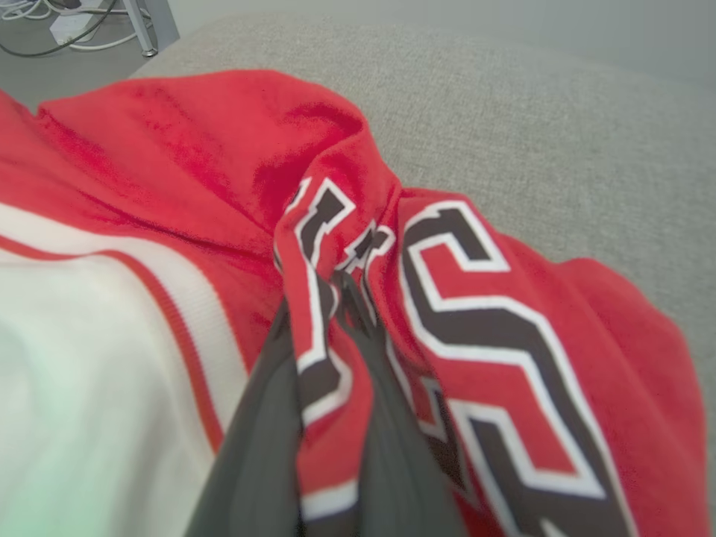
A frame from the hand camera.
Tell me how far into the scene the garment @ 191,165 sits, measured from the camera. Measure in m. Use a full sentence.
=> The garment @ 191,165 has a depth from the camera of 0.125 m.
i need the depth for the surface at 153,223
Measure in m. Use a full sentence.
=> The depth of the surface at 153,223 is 0.118 m.
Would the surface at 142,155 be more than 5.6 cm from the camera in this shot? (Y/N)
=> Y
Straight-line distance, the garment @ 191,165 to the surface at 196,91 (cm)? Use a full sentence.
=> The distance of the garment @ 191,165 from the surface at 196,91 is about 2.7 cm.
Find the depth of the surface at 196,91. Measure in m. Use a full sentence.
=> Along the camera's viewing axis, the surface at 196,91 is 0.124 m out.
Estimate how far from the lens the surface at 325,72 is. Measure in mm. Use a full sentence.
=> In camera coordinates, the surface at 325,72 has a depth of 184 mm.
